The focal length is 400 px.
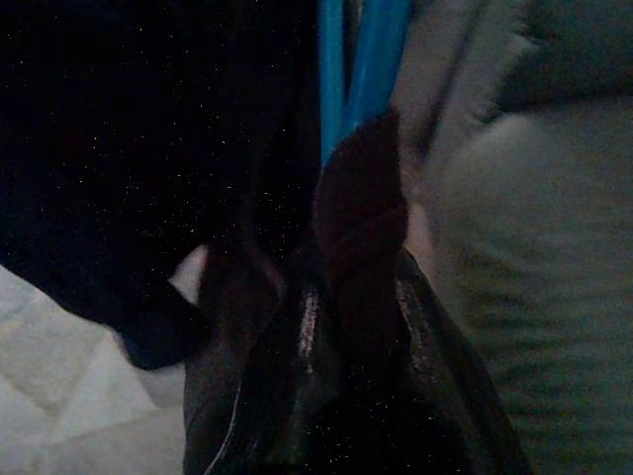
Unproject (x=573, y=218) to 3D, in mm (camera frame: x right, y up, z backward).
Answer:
(214, 12, -335)

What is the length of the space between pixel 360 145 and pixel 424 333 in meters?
0.03

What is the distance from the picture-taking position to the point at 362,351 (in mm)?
64

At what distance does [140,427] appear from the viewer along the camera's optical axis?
64.4cm

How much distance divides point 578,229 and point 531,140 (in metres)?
0.10

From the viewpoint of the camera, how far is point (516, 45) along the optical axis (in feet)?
1.29

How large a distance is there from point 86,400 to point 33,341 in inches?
5.92

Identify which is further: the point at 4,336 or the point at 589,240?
the point at 4,336

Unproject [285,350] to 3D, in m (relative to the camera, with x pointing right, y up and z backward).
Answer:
(-0.005, -0.018, -0.059)

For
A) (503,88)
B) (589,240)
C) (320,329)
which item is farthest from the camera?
(503,88)

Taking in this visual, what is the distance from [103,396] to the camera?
2.178 feet

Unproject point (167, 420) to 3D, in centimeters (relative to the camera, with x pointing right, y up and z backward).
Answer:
(-24.5, -30.7, -65.1)

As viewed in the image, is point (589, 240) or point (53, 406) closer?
point (589, 240)

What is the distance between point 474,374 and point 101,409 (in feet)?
2.47

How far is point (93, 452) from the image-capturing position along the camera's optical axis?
0.62 m

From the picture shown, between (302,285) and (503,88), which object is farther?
(503,88)

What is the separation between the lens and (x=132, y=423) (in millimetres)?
646

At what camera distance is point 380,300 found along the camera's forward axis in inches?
2.49

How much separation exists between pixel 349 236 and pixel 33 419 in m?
0.80

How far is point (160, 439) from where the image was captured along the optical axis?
637 mm

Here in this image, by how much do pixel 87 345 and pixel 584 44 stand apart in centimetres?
81.3

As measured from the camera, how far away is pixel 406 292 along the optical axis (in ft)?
0.22

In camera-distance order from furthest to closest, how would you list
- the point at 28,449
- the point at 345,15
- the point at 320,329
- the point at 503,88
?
1. the point at 28,449
2. the point at 503,88
3. the point at 345,15
4. the point at 320,329
